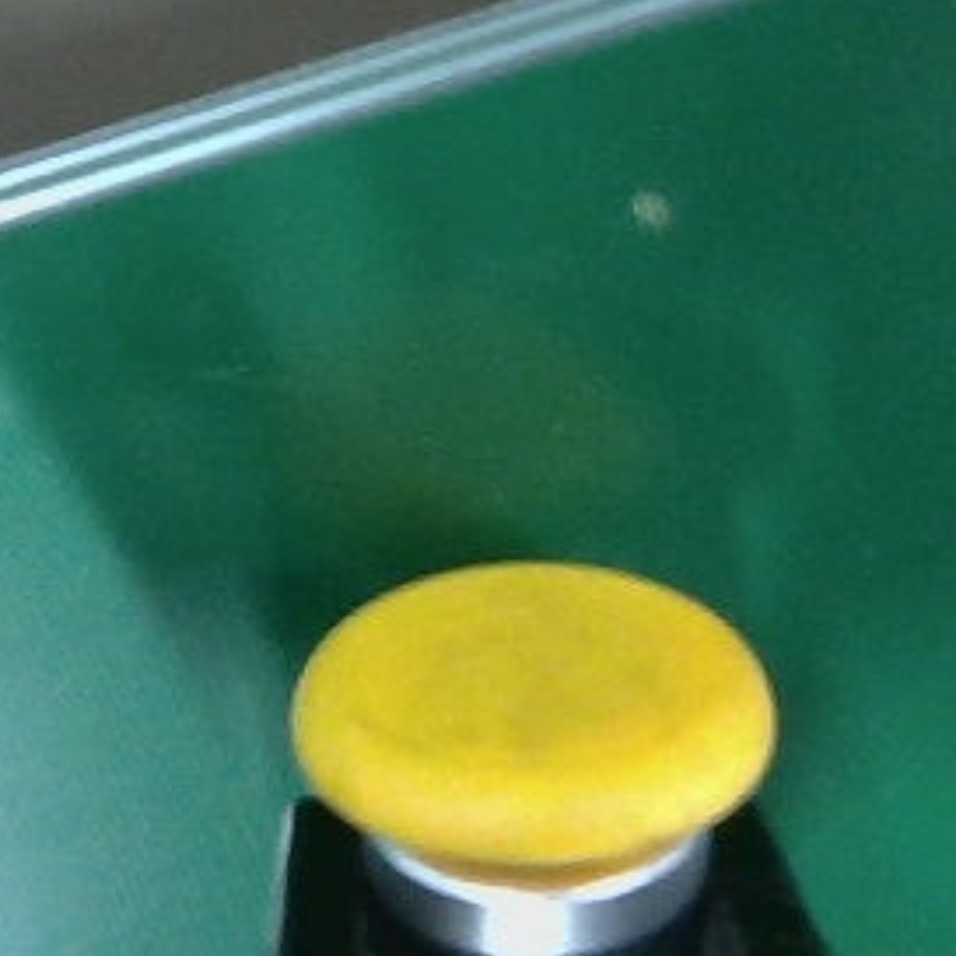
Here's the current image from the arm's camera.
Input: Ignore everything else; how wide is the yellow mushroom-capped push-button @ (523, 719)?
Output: It measures about 3.9 centimeters.
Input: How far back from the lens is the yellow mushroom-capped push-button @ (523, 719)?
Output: Looks like 13.3 centimeters.
